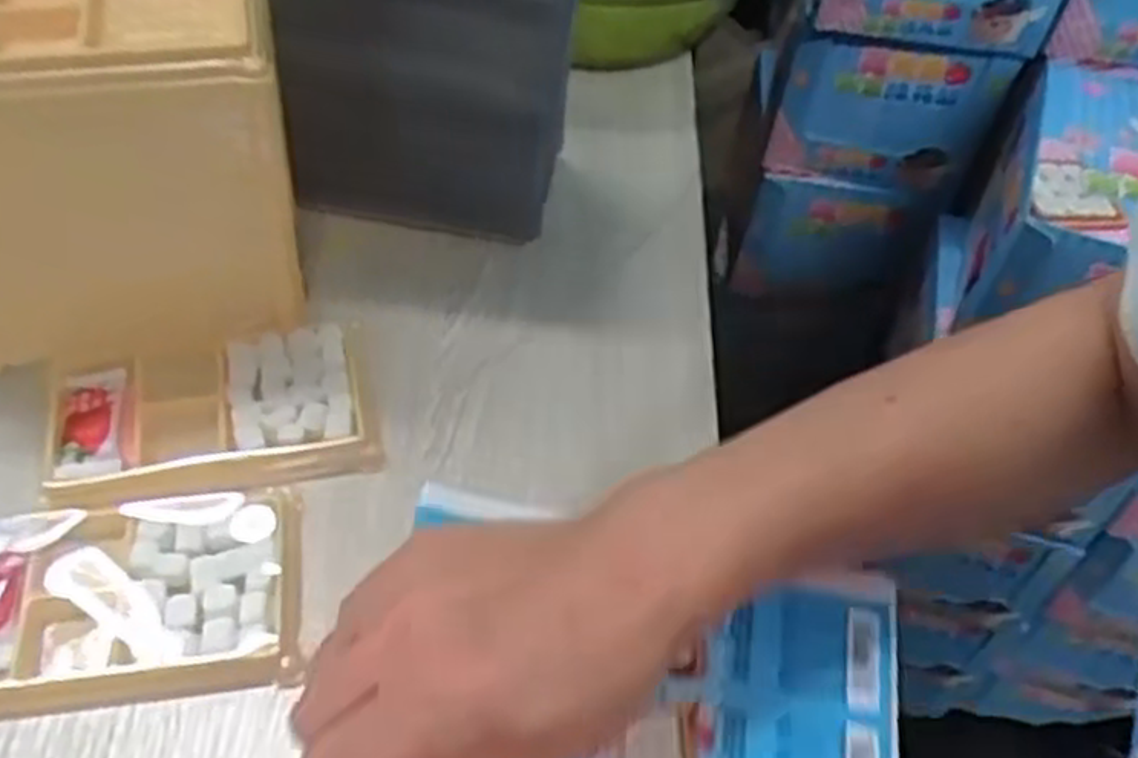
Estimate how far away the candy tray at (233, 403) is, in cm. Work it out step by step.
Endpoints: (45, 461), (373, 405)
True size ≈ 14.0 cm
Size in the image = √((373 − 45)² + (461 − 405)²) = 333 px
Focal length ≈ 1070 px
Distance from the camera = focal length × true size ÷ size in the image = 1070 × 14.0 ÷ 333 = 45.0 cm
